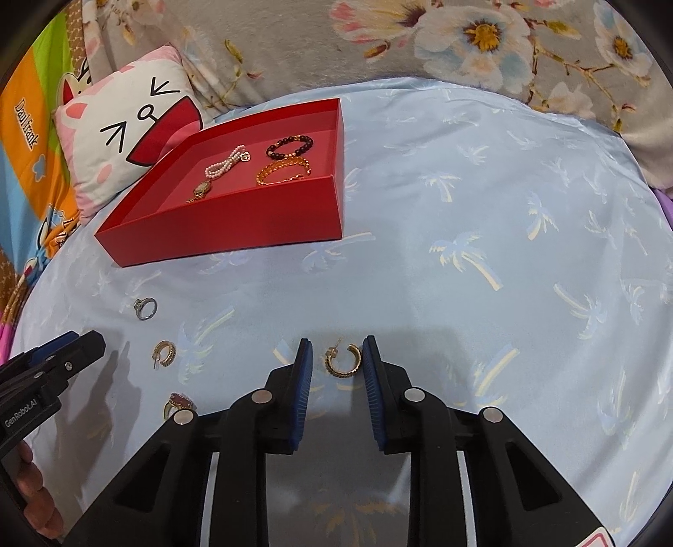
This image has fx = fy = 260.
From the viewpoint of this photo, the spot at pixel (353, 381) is 11.9 cm away.
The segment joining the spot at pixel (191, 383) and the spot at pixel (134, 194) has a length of 24.2 cm.
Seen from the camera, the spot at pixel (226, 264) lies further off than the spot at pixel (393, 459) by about 8.9 cm.
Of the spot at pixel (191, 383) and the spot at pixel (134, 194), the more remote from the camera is the spot at pixel (134, 194).
